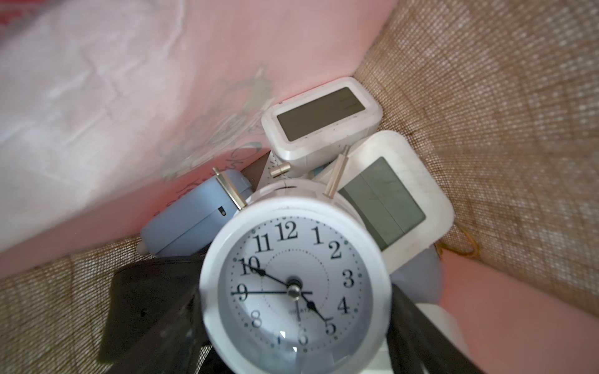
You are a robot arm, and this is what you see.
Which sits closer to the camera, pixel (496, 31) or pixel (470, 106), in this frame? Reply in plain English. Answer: pixel (496, 31)
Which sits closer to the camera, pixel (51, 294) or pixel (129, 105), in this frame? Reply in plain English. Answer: pixel (129, 105)
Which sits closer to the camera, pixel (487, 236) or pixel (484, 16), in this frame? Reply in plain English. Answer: pixel (484, 16)
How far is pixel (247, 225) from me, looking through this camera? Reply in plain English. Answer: It's 3.0 inches away.
